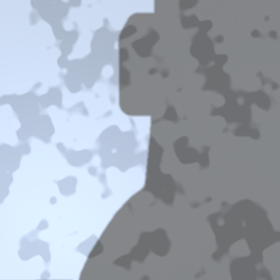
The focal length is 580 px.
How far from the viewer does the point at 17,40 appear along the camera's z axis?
6.94 inches

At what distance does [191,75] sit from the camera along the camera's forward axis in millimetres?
178

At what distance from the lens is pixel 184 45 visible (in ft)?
0.59

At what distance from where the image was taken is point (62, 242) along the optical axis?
17.5cm

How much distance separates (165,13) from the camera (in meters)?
0.18
